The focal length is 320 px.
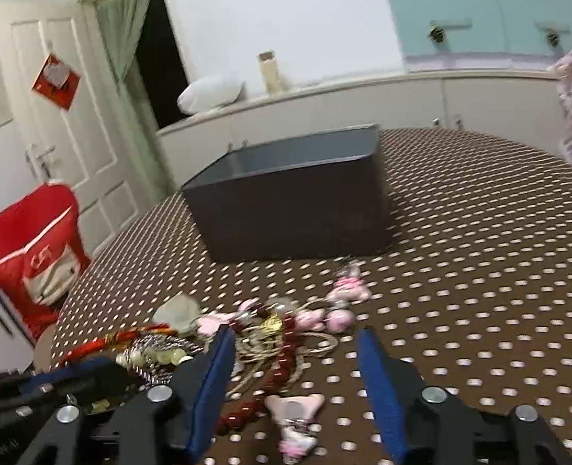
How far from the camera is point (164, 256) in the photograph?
0.297 metres

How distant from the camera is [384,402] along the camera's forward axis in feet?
0.249

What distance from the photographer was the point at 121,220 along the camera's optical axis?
6.597 feet

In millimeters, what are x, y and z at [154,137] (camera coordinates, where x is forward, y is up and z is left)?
(2412, 784, 1070)

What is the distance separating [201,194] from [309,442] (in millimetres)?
174

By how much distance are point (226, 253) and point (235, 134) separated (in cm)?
100.9

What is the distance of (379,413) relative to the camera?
0.254ft

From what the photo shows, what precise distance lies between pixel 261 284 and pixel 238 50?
5.144ft

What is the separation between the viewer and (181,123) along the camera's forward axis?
125.5 centimetres

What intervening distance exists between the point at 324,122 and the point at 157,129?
1.954 m

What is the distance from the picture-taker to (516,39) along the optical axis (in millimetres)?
691

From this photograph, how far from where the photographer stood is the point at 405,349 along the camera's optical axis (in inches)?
5.44

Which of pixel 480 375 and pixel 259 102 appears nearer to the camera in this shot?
pixel 480 375

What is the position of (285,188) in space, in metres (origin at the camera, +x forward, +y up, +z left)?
(0.202, 0.027, 0.000)

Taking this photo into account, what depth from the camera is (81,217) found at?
1672 millimetres

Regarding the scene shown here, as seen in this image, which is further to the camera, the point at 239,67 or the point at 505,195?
the point at 239,67

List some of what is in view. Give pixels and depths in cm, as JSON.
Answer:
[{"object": "dark box", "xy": [297, 199], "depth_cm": 20.4}]

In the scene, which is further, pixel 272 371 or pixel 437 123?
pixel 437 123
